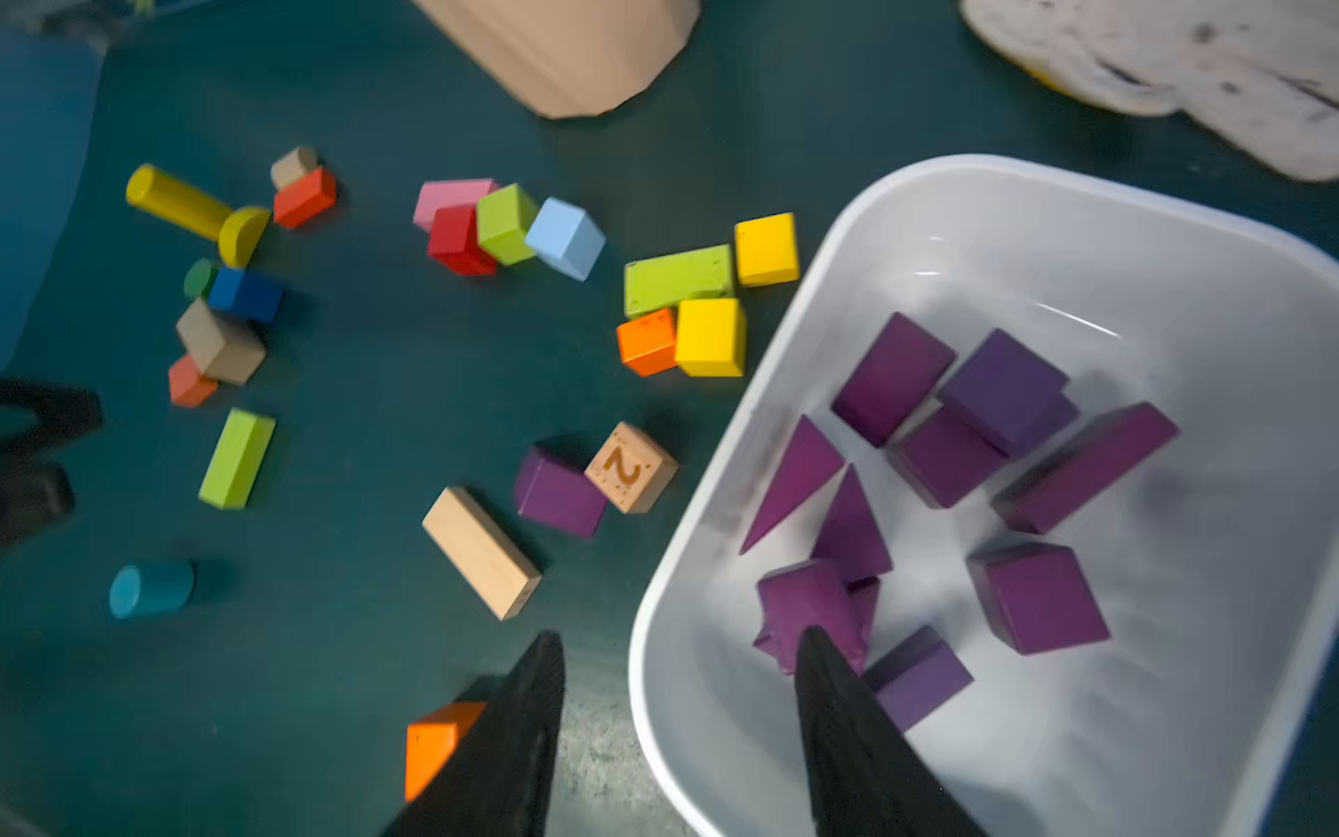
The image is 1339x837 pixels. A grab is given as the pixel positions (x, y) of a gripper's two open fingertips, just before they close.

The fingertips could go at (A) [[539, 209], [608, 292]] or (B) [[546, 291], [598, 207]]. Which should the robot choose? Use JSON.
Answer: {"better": "B", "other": "blocked"}

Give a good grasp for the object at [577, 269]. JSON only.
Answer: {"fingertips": [[561, 302], [582, 198]]}

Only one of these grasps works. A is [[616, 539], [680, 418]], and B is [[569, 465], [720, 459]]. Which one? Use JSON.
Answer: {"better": "A", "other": "blocked"}

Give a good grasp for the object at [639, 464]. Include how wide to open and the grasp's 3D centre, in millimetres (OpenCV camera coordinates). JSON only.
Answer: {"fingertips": [[606, 434], [681, 505]], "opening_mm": 56, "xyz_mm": [-15, 36, 248]}

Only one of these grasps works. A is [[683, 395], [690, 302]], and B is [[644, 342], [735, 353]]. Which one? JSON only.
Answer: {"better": "A", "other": "too_narrow"}

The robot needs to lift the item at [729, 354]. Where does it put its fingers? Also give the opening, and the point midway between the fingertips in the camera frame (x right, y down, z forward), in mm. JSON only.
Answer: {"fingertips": [[683, 418], [702, 279]], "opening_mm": 74, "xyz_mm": [12, -24, 254]}

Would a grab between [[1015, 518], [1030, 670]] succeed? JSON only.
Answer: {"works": false, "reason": "blocked"}

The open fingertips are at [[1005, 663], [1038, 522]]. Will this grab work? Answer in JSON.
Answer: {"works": false, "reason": "blocked"}

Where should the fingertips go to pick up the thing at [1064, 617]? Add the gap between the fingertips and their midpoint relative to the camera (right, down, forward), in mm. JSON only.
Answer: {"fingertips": [[951, 607], [1098, 575]], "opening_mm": 52, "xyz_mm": [138, 72, 183]}

